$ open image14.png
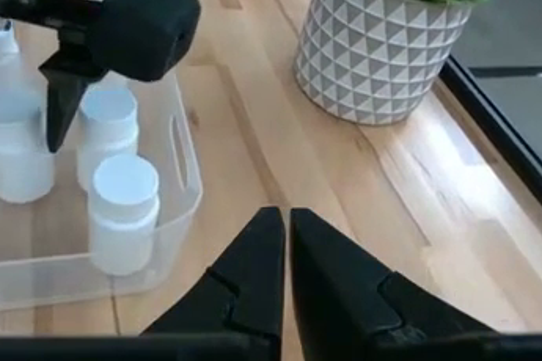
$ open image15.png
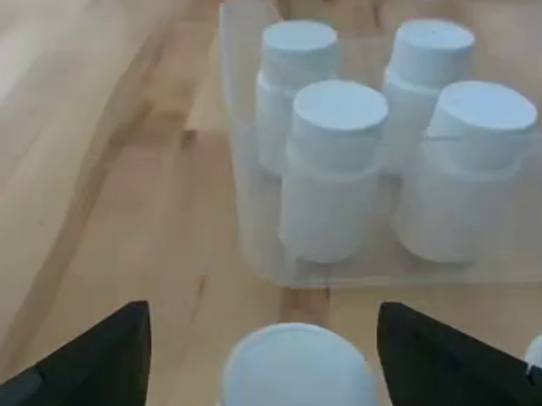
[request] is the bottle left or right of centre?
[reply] right
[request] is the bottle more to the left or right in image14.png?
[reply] left
